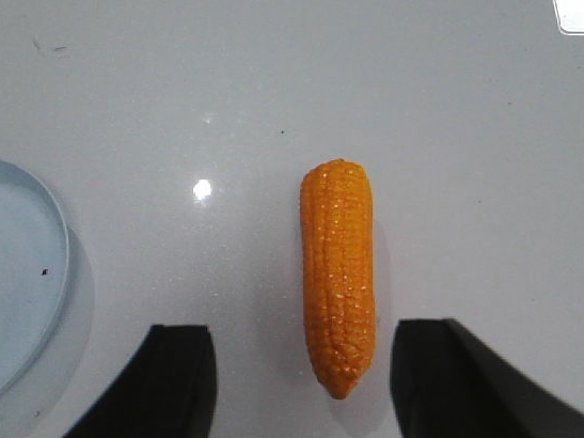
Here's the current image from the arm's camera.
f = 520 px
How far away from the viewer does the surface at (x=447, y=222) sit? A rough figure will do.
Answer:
around 339 mm
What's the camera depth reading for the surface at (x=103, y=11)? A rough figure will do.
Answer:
around 445 mm
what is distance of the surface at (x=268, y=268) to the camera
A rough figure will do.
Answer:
around 332 mm
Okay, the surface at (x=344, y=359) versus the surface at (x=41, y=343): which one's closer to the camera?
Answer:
the surface at (x=344, y=359)
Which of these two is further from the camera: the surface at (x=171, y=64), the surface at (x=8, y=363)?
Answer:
the surface at (x=171, y=64)
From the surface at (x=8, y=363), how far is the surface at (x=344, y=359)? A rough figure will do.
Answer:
around 201 mm
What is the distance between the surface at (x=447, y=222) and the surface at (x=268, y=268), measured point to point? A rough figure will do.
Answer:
around 119 mm
